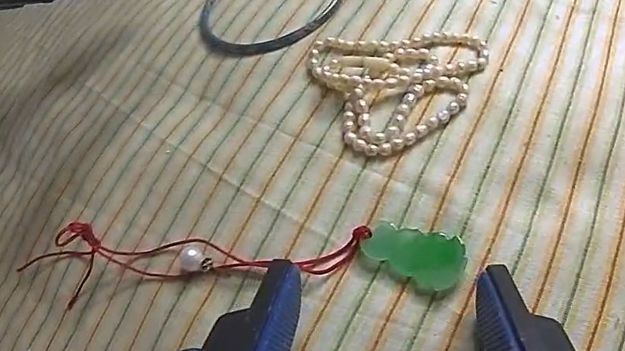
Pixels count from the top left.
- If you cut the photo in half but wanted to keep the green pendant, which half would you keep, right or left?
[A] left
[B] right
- B
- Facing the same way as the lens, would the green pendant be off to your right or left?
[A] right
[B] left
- A
